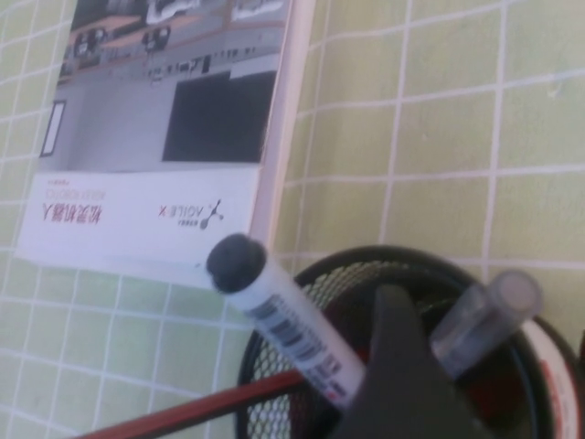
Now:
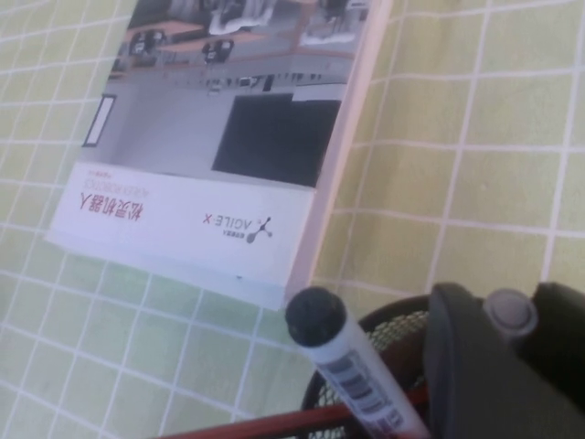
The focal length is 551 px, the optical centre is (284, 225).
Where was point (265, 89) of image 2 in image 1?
[204, 70]
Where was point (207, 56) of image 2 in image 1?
[146, 46]
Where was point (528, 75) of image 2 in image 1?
[458, 16]
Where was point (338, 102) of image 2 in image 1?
[274, 73]
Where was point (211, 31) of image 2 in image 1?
[148, 20]
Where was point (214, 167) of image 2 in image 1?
[163, 158]
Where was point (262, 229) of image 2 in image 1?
[214, 213]
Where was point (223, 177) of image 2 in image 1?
[172, 167]
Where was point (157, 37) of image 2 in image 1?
[99, 35]
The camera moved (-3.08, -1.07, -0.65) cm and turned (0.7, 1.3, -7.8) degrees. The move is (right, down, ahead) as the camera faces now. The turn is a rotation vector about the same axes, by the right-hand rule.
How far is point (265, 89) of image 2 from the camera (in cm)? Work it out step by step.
Match in image 1: (204, 70)
Lens distortion: small
Corrected for the turn = (204, 70) rotated by (-0.7, -1.3, 7.8) degrees = (213, 66)
Disparity in x = 213 - 265 = -52 px
Pixels from centre = 213 - 284 = -71 px
Depth = (focal length * move right - pixels from centre * move ahead) / disparity = (551 * (-3.08) - (-71) * (-0.65)) / (-52) = (-1697.08 - 46.15) / (-52) = -1743.23 / (-52) = 33.5 cm
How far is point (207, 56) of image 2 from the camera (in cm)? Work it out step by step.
Match in image 1: (146, 46)
Lens distortion: small
Corrected for the turn = (146, 46) rotated by (-0.7, -1.3, 7.8) degrees = (158, 35)
Disparity in x = 158 - 207 = -49 px
Pixels from centre = 158 - 284 = -126 px
Depth = (focal length * move right - pixels from centre * move ahead) / disparity = (551 * (-3.08) - (-126) * (-0.65)) / (-49) = (-1697.08 - 81.9) / (-49) = -1778.98 / (-49) = 36.3 cm
